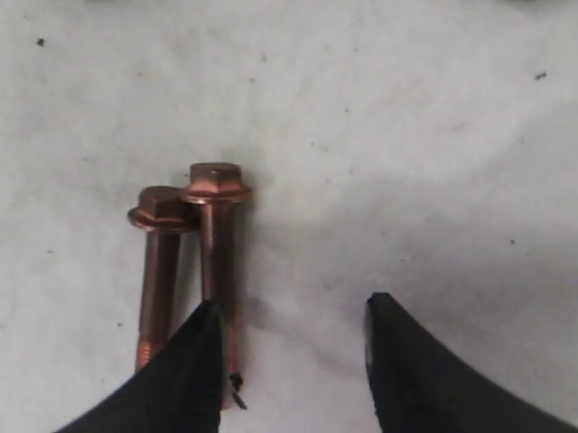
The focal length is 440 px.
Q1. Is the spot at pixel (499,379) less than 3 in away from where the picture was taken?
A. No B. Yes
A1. A.

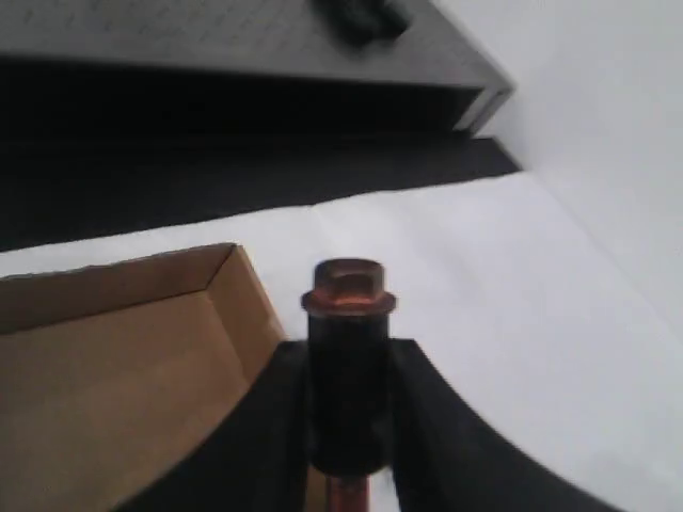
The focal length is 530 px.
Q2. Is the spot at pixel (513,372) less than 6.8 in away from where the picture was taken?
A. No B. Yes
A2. A.

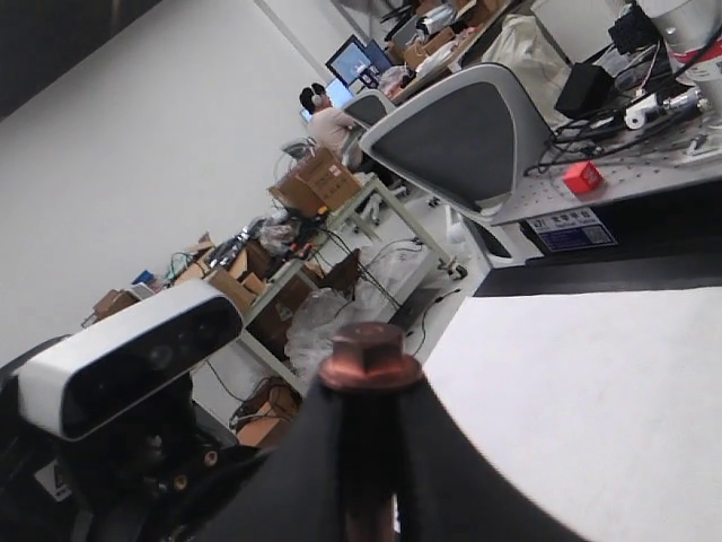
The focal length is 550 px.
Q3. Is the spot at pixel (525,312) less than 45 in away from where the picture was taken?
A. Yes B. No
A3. A.

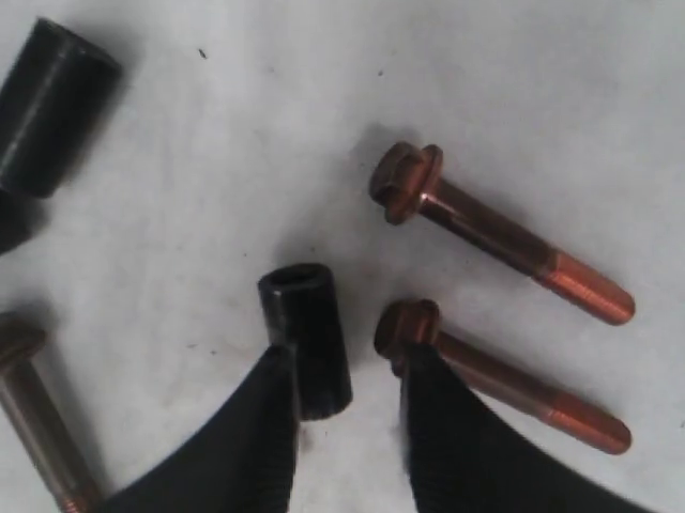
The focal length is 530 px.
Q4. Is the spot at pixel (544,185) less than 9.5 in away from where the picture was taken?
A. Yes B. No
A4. A.

